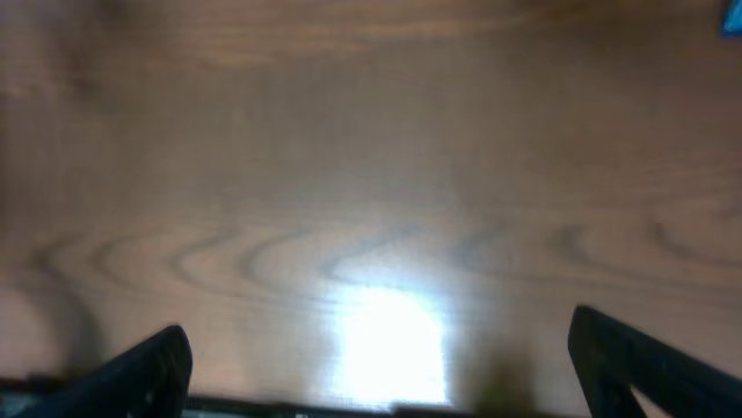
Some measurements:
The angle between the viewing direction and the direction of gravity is 13°.
